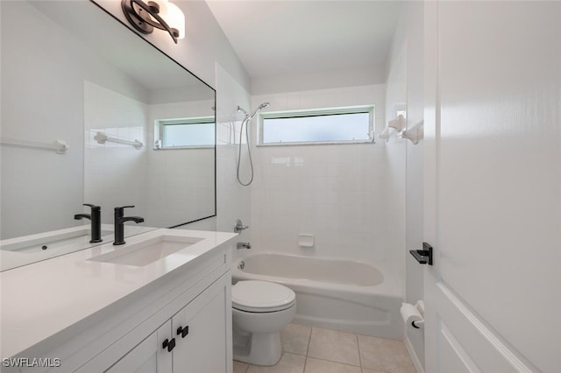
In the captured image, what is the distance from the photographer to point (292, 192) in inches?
101

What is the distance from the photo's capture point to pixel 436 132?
73 centimetres

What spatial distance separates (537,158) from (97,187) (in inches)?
56.4

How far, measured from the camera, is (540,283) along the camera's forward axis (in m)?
0.36

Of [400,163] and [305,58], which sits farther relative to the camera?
[305,58]

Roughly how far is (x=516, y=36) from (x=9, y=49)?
1.37 m

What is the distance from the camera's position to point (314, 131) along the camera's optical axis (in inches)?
101

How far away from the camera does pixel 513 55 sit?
0.42 meters

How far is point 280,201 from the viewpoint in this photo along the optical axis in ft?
8.56

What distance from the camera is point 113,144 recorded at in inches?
42.9

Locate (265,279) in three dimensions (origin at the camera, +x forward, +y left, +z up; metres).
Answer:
(1.92, 0.13, -0.82)

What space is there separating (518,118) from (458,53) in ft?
1.02

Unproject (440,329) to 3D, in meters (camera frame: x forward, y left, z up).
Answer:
(0.72, -0.53, -0.47)

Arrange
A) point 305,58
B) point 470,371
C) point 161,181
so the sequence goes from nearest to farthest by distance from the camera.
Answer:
1. point 470,371
2. point 161,181
3. point 305,58

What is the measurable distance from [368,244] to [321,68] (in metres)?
1.99

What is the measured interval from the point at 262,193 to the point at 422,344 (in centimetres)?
192

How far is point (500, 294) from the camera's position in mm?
445

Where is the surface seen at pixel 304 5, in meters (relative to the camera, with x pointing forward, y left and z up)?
(1.67, -0.18, 1.39)

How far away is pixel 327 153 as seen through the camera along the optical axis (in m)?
2.47

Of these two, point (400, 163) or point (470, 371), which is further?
point (400, 163)

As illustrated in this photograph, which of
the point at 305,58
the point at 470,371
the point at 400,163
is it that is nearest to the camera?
the point at 470,371

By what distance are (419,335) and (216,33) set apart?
2.74 m

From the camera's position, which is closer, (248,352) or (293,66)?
(248,352)
